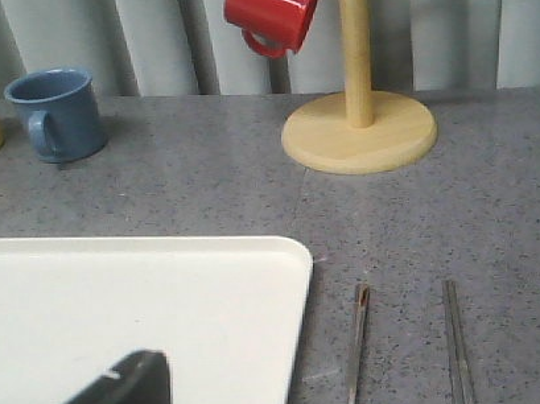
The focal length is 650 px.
- How long is it, the blue mug @ (54, 101)?
[a] 9.4 centimeters [b] 4.7 centimeters
- a
- What depth does the camera see the blue mug @ (54, 101) at?
[a] 27.2 centimeters [b] 259.3 centimeters [c] 57.6 centimeters [d] 122.2 centimeters
- c
